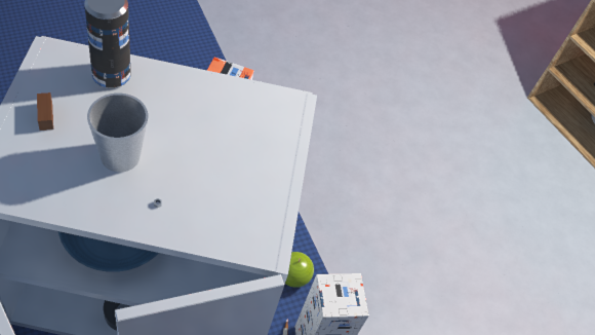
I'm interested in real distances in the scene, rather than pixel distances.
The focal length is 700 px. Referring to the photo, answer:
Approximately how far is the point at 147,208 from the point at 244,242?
12.6cm

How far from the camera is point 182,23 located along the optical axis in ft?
5.065

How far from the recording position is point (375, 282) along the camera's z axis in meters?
2.115

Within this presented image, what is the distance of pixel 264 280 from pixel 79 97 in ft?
1.172

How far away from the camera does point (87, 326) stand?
3.597ft

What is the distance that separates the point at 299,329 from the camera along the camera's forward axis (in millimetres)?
1141

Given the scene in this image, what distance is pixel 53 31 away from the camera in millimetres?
1468

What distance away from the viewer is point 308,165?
2.324 m

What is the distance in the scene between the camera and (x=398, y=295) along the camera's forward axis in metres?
2.102

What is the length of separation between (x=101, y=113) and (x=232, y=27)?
1862 millimetres

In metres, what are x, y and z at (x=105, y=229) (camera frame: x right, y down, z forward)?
(-0.228, 0.074, 0.818)

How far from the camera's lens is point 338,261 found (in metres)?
2.134

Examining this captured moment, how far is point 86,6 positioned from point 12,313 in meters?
0.529

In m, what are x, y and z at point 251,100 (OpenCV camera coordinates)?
(-0.063, -0.093, 0.973)

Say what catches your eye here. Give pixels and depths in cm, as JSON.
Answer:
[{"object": "block", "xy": [44, 111], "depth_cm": 87.9}, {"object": "cup", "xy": [118, 123], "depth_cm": 87.0}, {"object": "can", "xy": [108, 37], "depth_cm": 86.3}]
